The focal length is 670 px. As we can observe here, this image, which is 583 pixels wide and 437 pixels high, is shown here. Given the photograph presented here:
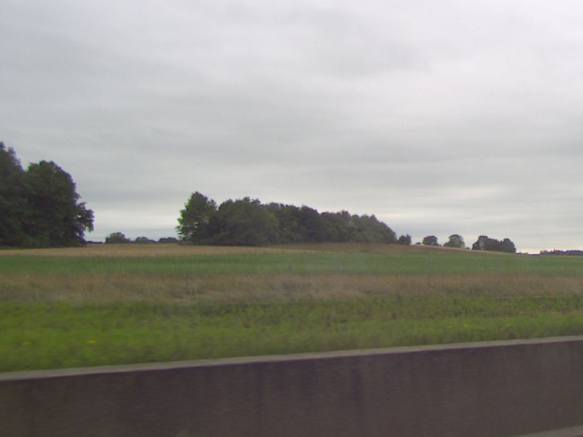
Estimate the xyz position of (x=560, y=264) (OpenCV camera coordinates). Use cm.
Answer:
(2663, 432, 6341)

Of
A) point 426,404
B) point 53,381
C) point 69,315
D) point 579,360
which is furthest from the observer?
point 69,315

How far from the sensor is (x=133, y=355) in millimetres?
3684

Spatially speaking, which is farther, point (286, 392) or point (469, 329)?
point (469, 329)

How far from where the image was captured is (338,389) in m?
3.85

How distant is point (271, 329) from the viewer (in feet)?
16.1

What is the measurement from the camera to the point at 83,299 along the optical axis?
602 cm

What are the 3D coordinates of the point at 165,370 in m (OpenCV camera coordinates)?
(-0.65, 0.76, 3.55)

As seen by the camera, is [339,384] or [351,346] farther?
[351,346]

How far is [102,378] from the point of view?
11.3 ft

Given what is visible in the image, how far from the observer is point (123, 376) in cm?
343

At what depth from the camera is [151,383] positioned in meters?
3.47

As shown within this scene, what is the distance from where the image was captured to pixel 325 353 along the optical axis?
4031 mm

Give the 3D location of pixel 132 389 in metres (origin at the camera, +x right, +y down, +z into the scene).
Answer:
(-0.78, 0.81, 3.39)

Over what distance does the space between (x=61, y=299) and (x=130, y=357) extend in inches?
103

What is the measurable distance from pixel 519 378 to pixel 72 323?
128 inches

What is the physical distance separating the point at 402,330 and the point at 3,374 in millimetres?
2623

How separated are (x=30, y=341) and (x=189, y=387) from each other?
1.05m

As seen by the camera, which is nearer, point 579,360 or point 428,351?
point 428,351

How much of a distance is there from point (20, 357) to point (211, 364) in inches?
36.7

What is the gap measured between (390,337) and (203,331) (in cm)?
135

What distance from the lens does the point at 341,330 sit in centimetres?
510

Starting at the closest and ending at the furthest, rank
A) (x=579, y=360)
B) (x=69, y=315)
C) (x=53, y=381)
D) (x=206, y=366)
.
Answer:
(x=53, y=381) → (x=206, y=366) → (x=579, y=360) → (x=69, y=315)
